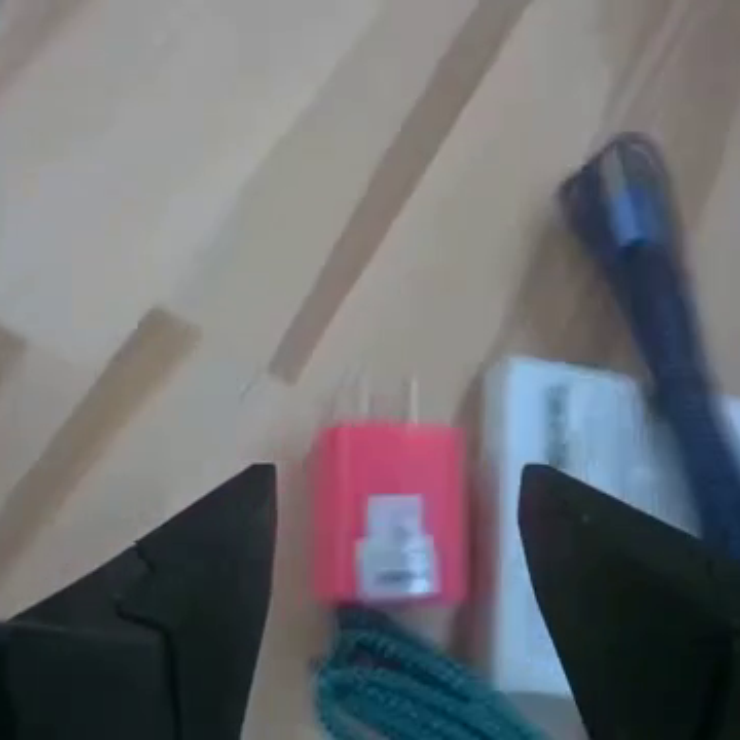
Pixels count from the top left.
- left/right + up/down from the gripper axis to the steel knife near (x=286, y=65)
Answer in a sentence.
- I can't spot any steel knife.
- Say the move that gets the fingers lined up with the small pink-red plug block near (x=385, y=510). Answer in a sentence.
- The move is 0 millimeters to the left and 23 millimeters down.
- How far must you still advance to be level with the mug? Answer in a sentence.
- I don't see a mug.
